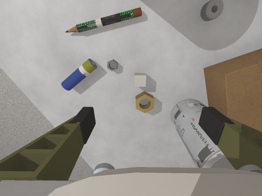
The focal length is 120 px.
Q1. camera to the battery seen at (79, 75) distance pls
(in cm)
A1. 19.1 cm

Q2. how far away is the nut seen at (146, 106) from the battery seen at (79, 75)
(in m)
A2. 0.127 m

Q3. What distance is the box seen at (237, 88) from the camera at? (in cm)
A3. 16.2 cm

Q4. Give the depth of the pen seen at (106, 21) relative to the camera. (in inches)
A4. 6.6 in

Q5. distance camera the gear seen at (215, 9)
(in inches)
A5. 6.4 in

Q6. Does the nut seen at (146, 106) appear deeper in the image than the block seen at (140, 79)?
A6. yes

